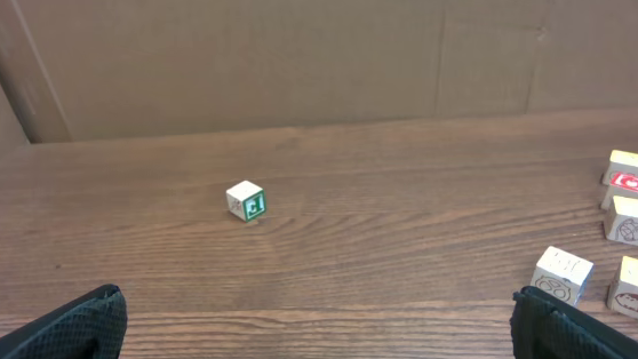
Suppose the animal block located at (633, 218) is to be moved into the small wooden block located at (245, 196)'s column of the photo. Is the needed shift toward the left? yes
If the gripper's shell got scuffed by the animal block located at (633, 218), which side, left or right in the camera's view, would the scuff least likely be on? left
